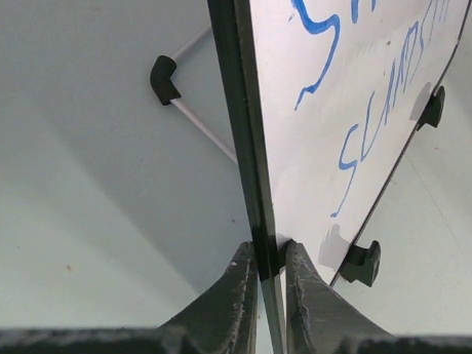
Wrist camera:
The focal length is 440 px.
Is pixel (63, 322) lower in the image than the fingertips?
yes

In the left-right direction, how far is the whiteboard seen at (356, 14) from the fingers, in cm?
right: 2.4 cm

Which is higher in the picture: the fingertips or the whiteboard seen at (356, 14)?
the whiteboard seen at (356, 14)

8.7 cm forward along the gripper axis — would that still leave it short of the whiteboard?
no

